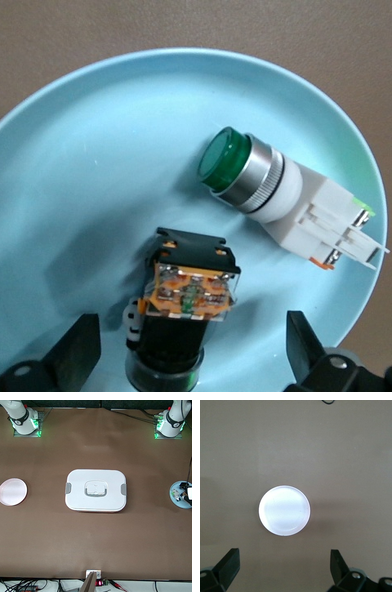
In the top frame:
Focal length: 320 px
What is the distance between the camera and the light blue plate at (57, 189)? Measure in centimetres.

12.6 cm

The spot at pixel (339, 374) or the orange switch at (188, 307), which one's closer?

the spot at pixel (339, 374)

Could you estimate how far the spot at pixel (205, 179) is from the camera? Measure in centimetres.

11.7 cm

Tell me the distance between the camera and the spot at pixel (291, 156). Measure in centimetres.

13.4 cm

